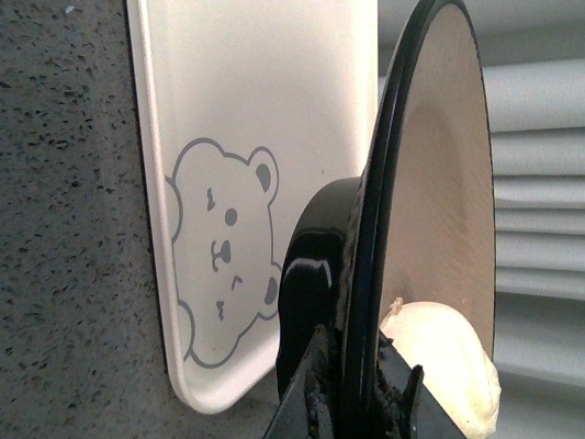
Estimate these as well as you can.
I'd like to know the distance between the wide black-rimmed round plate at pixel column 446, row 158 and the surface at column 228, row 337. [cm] 13.7 cm
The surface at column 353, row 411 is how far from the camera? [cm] 7.1 cm
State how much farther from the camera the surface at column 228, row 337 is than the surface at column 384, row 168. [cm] 14.3 cm
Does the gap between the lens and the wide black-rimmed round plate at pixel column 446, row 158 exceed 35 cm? No
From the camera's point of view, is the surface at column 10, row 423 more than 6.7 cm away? Yes
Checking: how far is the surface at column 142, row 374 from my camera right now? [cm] 17.5 cm
